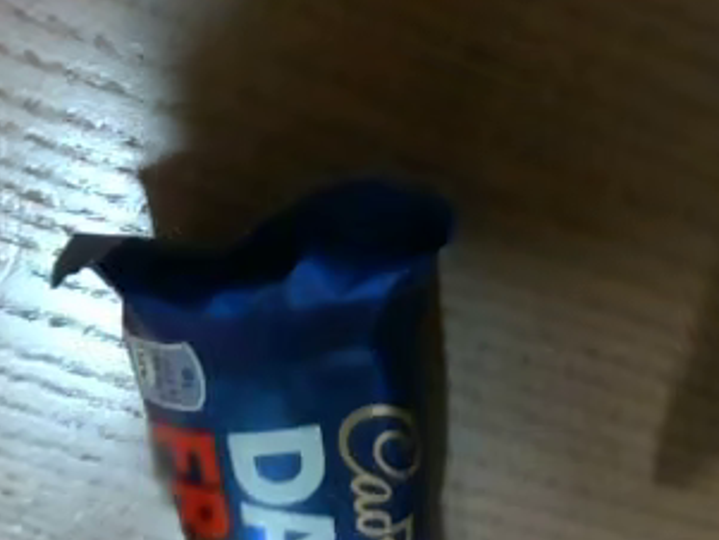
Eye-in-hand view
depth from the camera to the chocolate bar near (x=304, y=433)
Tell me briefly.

Roughly 7.4cm.

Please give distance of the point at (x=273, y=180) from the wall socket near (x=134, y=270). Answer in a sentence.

I don't see a wall socket.

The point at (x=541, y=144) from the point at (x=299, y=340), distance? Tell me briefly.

About 3.5cm, straight-line.

